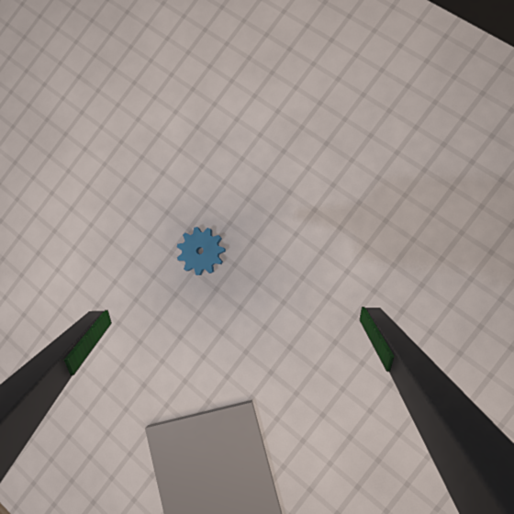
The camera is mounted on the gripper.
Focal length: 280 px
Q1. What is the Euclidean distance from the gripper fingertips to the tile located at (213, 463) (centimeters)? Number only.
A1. 22.0

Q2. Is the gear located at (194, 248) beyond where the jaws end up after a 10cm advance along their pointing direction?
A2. Yep

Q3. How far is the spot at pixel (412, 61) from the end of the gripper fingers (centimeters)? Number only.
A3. 31.0

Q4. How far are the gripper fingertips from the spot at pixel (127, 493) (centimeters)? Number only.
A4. 28.2

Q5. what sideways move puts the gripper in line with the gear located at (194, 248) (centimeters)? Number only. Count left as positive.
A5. +5.2

